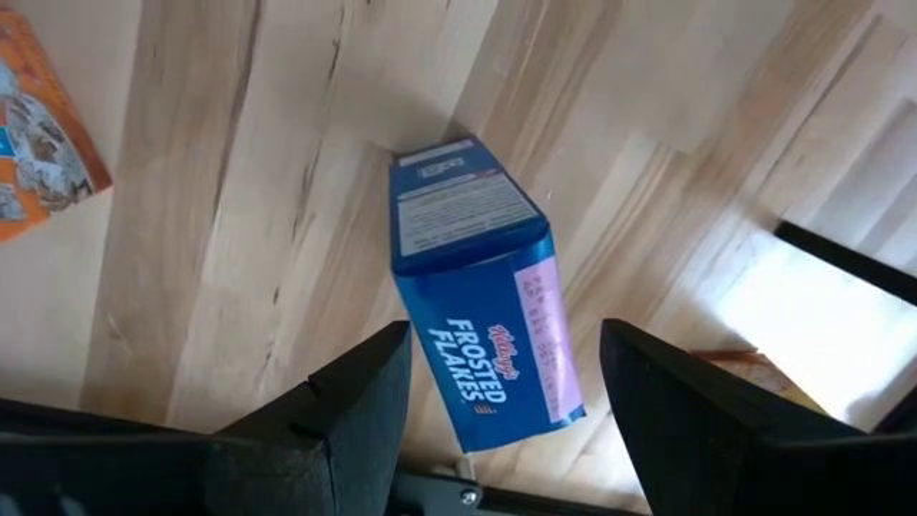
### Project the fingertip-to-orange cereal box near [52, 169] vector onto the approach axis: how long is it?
About 8.3 centimetres.

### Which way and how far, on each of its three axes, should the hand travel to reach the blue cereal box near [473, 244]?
0.9 centimetres left, 1.7 centimetres up and 1.6 centimetres forward to reach the blue cereal box near [473, 244].

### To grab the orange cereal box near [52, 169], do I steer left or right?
Confirmed: left.

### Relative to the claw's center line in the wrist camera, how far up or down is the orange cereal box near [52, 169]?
Target offset 2.5 centimetres up.

